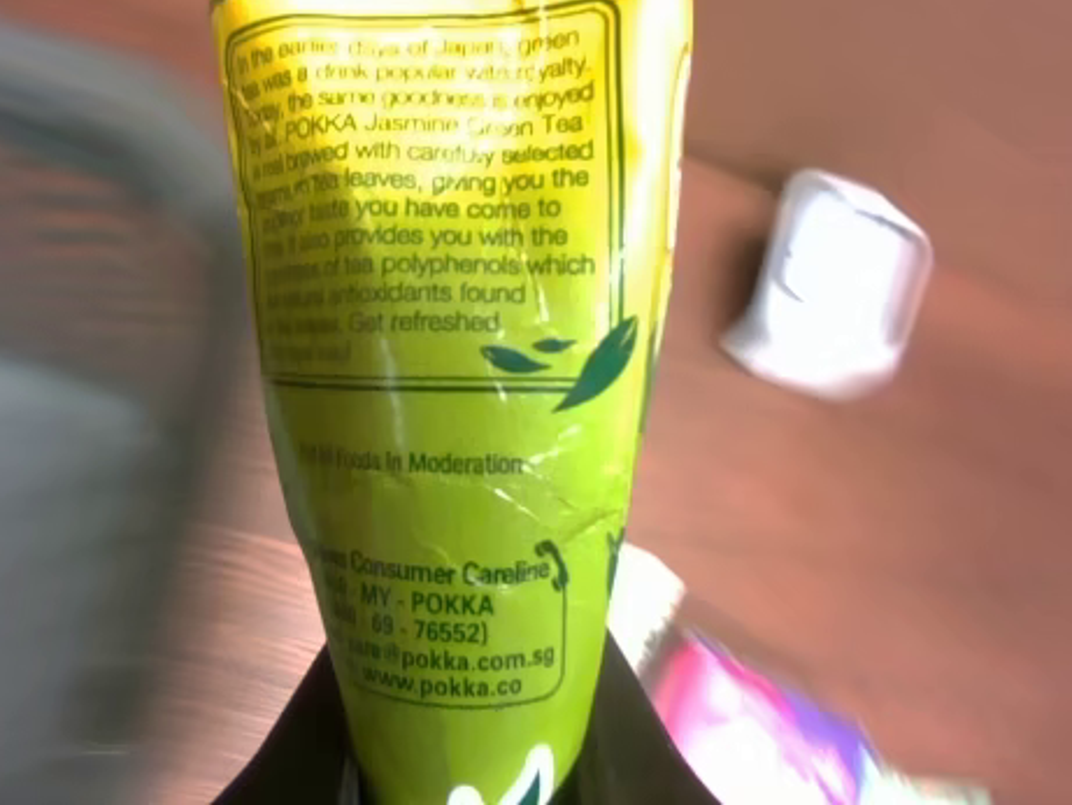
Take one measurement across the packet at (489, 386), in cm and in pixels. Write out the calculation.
Physical span ≈ 3.3 cm
Opposite edges: (263, 386), (647, 386)
Apparent span = 647 - 263 = 384 px
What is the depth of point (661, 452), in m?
0.537
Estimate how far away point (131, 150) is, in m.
0.498
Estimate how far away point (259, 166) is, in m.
0.064
